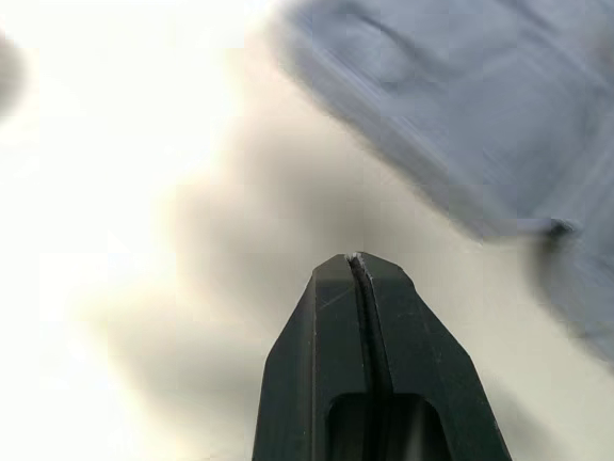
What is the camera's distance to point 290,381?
0.060m

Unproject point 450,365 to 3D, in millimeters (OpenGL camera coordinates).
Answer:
(21, -20, -61)

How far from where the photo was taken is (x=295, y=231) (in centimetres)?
13.5

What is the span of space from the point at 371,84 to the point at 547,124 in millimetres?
76

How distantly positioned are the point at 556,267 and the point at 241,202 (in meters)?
0.108

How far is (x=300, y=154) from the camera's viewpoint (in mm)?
147

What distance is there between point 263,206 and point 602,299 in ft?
0.386

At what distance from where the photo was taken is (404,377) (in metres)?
0.059

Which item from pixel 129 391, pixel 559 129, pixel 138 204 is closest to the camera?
pixel 129 391

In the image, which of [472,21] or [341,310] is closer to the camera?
[341,310]

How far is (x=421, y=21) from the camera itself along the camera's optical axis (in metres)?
0.174

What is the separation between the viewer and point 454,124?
0.157 metres

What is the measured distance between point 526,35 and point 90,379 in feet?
0.712

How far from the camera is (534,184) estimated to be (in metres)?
0.150

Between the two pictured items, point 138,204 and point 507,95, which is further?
point 507,95

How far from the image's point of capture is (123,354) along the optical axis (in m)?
0.112

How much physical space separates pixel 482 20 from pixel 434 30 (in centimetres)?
2.8

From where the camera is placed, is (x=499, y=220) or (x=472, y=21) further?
(x=472, y=21)

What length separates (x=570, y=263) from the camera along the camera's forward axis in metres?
0.137

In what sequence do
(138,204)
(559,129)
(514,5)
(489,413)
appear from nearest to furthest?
(489,413) → (138,204) → (559,129) → (514,5)

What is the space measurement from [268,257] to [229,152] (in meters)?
0.040

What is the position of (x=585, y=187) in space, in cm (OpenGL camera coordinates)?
(10.1, 1.6, -14.9)

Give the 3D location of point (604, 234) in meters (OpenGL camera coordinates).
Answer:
(0.105, -0.001, -0.144)
